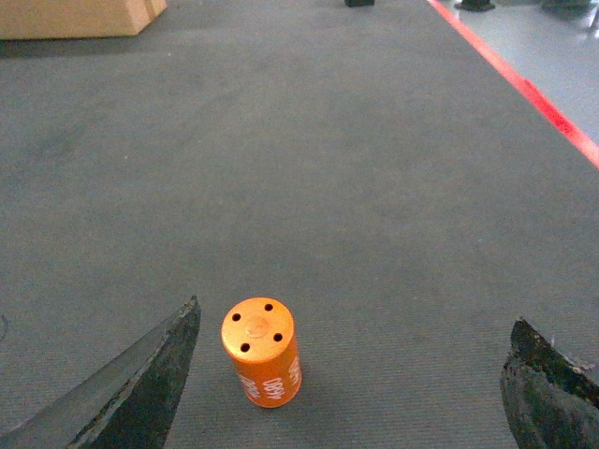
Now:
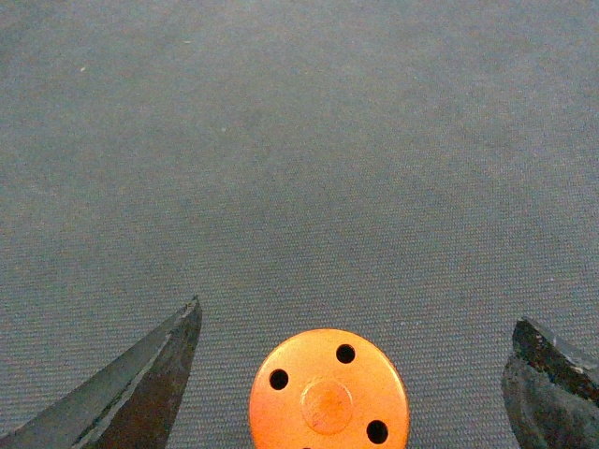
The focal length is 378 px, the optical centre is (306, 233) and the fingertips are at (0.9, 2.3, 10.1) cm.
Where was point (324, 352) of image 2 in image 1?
[258, 307]
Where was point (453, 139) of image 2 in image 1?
[369, 213]
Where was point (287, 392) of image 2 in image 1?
[240, 322]
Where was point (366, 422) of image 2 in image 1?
[274, 333]
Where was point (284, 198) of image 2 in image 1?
[255, 247]
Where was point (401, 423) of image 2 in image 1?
[289, 334]
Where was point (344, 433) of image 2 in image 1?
[264, 337]
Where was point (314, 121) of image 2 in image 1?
[282, 198]
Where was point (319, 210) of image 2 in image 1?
[278, 256]
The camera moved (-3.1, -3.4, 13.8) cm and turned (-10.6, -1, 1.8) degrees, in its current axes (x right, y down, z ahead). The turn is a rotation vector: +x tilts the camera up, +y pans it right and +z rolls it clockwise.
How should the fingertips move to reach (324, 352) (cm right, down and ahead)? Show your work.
Same point in image 1: (258, 307)
Lens distortion: small
Without the rotation = (258, 307) rotated by (10.6, 1, -1.8) degrees = (267, 237)
Shift in y = 237 − 352 = -115 px
Pixels from centre = 237 − 233 = 4 px
Depth = (focal length × move down − pixels from centre × move ahead) / shift = (378 × (-3.4) − 4 × 13.8) / (-115) = (-1285.2 − 55.2) / (-115) = -1340.4 / (-115) = 11.7 cm
Right of the camera = (x − centre x) × depth / focal length = (324 − 306) × 11.7 / 378 = 0.6 cm
Down from the camera = (y − centre y) × depth / focal length = (352 − 233) × 11.7 / 378 = 3.7 cm
Offset = (right, down, depth) − fingertips = (0.6, 3.7, 11.7) − (0.9, 2.3, 10.1) = (-0.3, 1.4, 1.6) cm
Between the fingers? no
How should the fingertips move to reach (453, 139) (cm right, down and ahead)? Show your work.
Same point in image 1: (369, 213)
Lens distortion: small
Without the rotation = (369, 213) rotated by (10.6, 1, -1.8) degrees = (376, 139)
Shift in x = 376 − 453 = -77 px
Pixels from centre = 376 − 306 = 70 px
Depth = (focal length × move right − pixels from centre × move ahead) / shift = (378 × (-3.1) − 70 × 13.8) / (-77) = (-1171.8 − 966) / (-77) = -2137.8 / (-77) = 27.8 cm
Right of the camera = (x − centre x) × depth / focal length = (453 − 306) × 27.8 / 378 = 10.8 cm
Down from the camera = (y − centre y) × depth / focal length = (139 − 233) × 27.8 / 378 = -6.9 cm
Offset = (right, down, depth) − fingertips = (10.8, -6.9, 27.8) − (0.9, 2.3, 10.1) = (9.9, -9.2, 17.7) cm
Between the fingers? no
